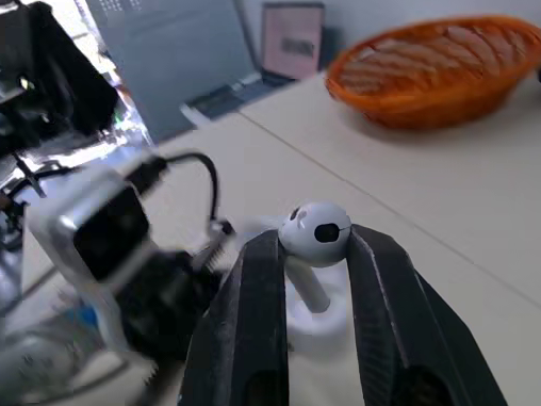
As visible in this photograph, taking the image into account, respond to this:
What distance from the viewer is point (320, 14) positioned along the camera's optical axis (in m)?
0.938

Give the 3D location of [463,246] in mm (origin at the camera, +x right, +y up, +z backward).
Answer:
(170, -38, -360)

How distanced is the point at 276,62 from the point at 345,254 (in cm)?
110.9

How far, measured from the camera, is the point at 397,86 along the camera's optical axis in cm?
62.2

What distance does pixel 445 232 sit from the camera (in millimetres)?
378

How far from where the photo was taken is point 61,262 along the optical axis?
0.218m

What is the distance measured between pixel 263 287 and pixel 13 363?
10.37 inches

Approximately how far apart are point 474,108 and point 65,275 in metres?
0.460

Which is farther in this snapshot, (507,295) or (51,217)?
(507,295)

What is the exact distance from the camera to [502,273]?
32.8 cm

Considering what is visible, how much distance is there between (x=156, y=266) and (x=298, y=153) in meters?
0.340

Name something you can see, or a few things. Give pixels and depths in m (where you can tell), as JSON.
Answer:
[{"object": "white earbud", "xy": [316, 232], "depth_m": 0.096}, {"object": "case", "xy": [311, 317]}]

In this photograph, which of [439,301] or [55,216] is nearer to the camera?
[439,301]

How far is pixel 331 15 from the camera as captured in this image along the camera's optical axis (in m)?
0.968

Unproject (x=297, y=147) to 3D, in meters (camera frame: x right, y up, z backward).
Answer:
(0.038, 0.076, -0.573)

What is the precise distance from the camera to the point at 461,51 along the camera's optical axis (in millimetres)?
600

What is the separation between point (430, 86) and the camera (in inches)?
23.46

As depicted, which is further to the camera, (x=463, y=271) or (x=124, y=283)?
(x=463, y=271)
